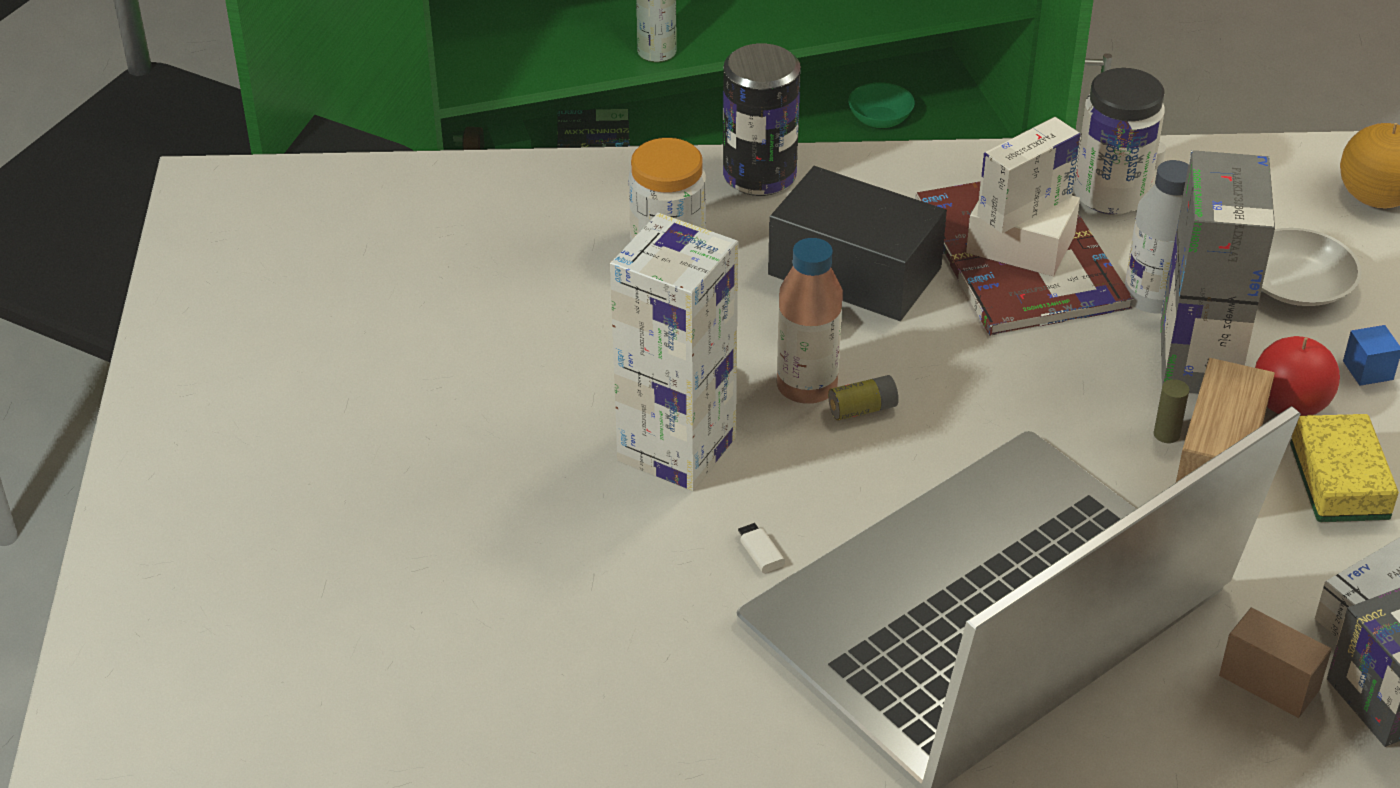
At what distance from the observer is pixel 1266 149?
202.0 centimetres

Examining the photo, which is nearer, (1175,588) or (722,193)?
(1175,588)

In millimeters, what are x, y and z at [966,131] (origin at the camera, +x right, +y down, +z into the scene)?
(397, -391, 3311)

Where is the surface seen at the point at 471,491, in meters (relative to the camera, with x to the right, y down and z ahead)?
(-0.175, 0.075, 1.700)

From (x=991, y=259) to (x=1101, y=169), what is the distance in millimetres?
130

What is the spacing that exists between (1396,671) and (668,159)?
28.44 inches

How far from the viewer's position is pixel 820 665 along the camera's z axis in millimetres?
1557

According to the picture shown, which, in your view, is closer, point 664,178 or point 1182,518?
point 1182,518

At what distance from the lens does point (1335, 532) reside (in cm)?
166.7

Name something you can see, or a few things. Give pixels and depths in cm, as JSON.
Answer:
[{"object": "bowl", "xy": [1309, 268], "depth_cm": 188.9}, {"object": "cylinder", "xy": [1171, 411], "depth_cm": 171.5}]

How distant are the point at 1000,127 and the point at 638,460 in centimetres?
174.2

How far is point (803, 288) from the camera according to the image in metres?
1.702

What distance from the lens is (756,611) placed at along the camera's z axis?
159.4 centimetres

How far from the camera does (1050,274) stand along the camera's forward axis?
1869 mm

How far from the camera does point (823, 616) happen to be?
159.1 centimetres

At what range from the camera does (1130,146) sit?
1892 millimetres

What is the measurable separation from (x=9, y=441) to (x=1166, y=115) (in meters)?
1.742

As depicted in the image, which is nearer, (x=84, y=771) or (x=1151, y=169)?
(x=84, y=771)
